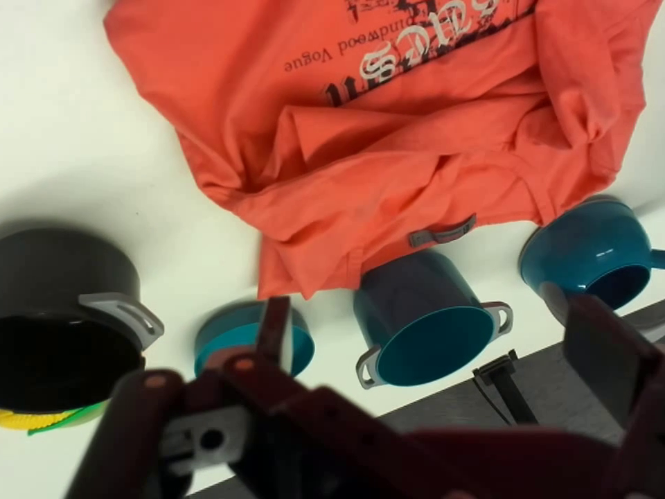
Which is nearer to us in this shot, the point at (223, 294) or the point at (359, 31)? Should be the point at (359, 31).
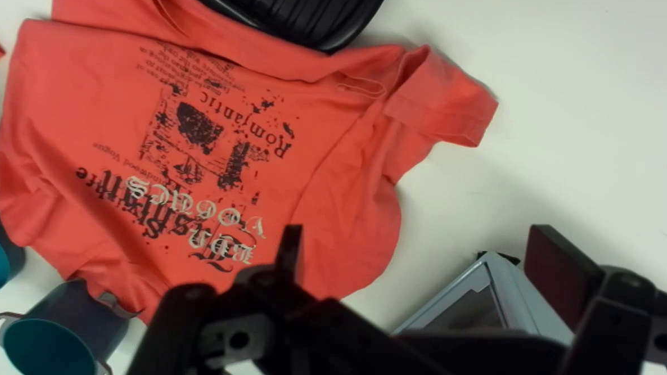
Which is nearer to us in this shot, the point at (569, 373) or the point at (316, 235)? Should be the point at (569, 373).
